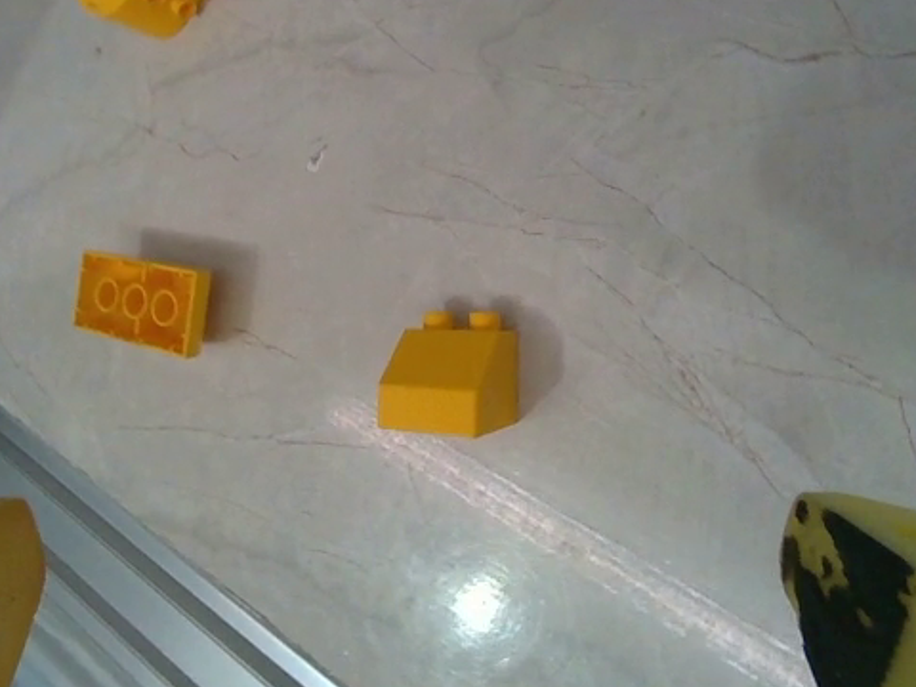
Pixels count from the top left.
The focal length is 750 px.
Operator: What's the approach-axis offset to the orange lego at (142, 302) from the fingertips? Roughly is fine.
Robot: approximately 18 cm
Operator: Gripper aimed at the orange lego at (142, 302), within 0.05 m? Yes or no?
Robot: no
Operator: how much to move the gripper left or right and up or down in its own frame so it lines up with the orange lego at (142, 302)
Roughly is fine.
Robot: 10 cm to the left / 7 cm down
